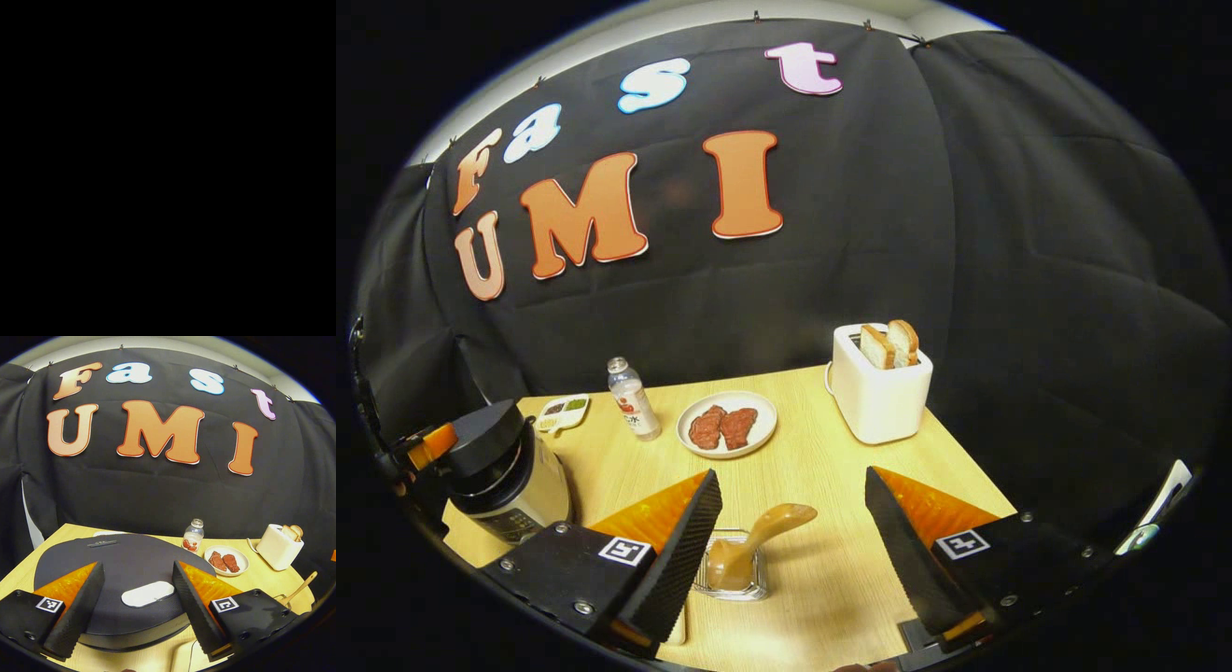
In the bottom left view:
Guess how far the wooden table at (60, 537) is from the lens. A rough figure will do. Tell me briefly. That's 0.53 m.
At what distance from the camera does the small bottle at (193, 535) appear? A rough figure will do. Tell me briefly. The depth is 0.47 m.
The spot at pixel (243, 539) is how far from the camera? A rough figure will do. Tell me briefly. About 0.79 m from the camera.
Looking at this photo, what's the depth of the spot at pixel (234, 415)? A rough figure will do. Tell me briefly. I'd estimate 0.58 m.
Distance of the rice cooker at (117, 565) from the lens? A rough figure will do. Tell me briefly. Estimated at 0.17 m.
